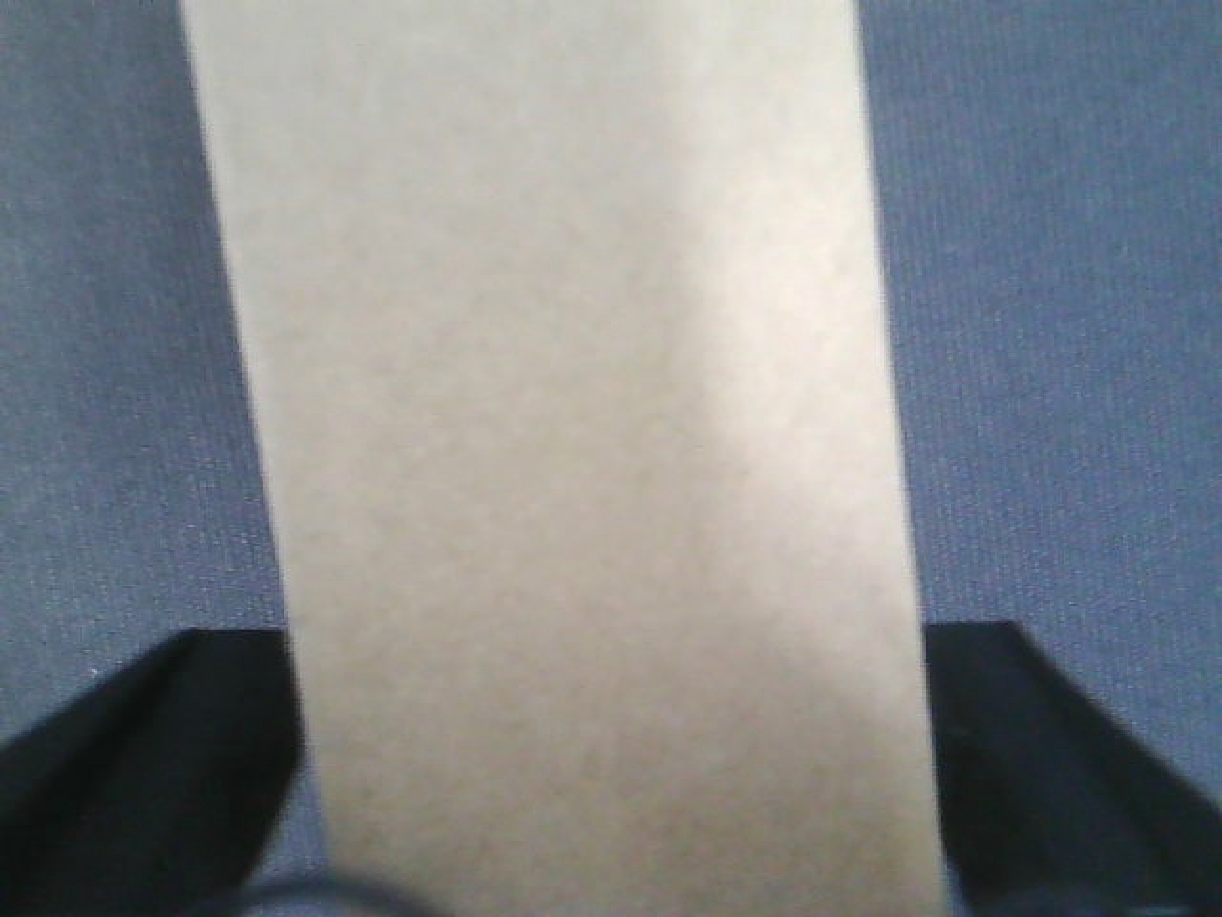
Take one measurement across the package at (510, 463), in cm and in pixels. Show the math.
Real size ≈ 5.0 cm
Edge pixels: (268, 489), (897, 423)
Size in the image = sqrt((897 - 268)^2 + (489 - 423)^2) = 632 px
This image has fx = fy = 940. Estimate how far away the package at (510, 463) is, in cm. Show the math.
Distance = focal length * real size / size in the image = 940 * 5.0 / 632 = 7.4 cm
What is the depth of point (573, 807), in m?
0.074
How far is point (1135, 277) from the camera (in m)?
0.227
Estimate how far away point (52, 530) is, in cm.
23.9
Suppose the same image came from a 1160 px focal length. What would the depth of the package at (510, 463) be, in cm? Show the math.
Distance = focal length * real size / size in the image = 1160 * 5.0 / 632 = 9.2 cm
